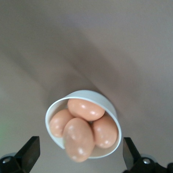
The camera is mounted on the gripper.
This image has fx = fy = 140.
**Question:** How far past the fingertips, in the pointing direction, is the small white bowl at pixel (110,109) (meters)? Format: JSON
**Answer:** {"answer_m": 0.045}

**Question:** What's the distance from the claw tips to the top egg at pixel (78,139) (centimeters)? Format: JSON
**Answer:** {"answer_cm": 3.2}

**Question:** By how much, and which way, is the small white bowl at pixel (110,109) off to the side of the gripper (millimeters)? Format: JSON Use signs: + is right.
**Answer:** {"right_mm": 38}

